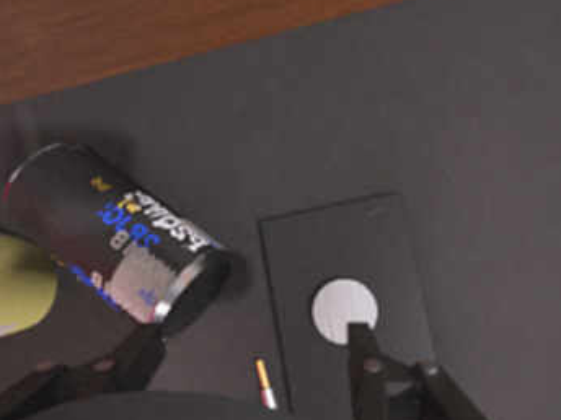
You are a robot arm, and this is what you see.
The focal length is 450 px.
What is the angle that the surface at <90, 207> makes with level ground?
about 21 degrees
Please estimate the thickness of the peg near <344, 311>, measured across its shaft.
about 0.038 m
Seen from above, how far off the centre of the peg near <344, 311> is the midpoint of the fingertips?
about 0.017 m
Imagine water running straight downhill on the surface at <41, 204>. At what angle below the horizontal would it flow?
about 5 degrees
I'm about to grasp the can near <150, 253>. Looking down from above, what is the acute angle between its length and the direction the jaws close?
about 36 degrees
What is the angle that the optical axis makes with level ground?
about 73 degrees
